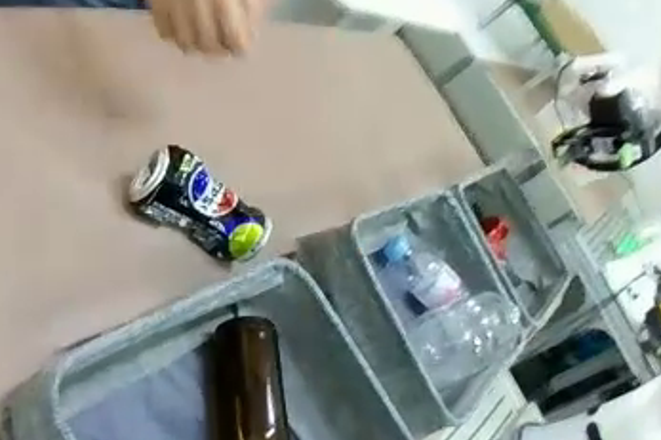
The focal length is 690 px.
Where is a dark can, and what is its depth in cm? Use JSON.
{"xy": [176, 195], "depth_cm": 60.2}
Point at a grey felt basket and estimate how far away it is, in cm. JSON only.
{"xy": [345, 423], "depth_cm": 62.1}
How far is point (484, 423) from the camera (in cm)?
112.1
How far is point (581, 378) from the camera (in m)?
2.400
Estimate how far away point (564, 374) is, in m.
2.556
